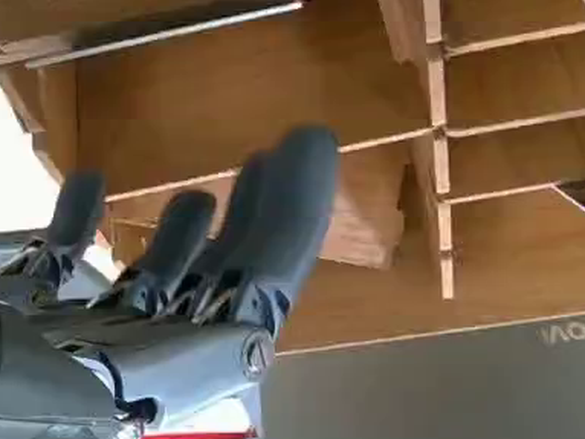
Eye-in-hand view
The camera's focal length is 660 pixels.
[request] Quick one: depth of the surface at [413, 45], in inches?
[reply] About 6.9 in from the camera.
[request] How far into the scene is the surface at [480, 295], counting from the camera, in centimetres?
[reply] That's 23.6 cm.
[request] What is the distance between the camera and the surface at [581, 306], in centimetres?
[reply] Approximately 23.1 cm.
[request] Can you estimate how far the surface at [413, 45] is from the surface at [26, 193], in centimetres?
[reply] 32.7 cm
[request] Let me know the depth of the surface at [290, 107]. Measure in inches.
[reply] That's 7.3 in.
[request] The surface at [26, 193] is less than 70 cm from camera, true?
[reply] yes
